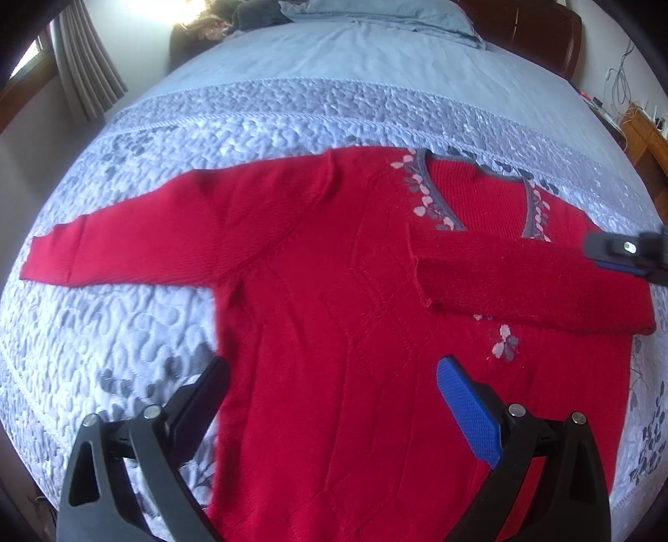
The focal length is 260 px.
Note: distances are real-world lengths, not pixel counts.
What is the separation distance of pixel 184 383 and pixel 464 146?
41.5cm

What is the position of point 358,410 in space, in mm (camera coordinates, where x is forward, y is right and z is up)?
(147, 16, -81)

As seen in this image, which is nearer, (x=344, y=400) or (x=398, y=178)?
(x=344, y=400)

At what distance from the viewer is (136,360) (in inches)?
6.17

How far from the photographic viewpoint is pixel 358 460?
5.17 inches

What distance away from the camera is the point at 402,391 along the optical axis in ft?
0.500

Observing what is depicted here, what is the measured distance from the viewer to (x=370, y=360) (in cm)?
16.3

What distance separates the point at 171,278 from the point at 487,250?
0.918 feet

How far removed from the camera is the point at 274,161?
0.255m

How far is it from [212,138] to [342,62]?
36.1 cm

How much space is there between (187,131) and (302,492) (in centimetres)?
45.6

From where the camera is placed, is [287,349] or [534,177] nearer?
[287,349]

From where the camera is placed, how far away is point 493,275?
0.190m

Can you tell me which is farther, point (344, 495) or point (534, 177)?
point (534, 177)

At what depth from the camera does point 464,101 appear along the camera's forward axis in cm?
34.6

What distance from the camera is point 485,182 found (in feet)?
0.838

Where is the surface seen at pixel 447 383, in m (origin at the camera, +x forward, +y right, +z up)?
(0.100, 0.051, -0.045)

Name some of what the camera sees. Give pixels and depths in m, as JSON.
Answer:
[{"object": "bed", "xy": [292, 125], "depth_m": 0.295}, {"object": "red sweater", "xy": [334, 292], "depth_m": 0.186}]
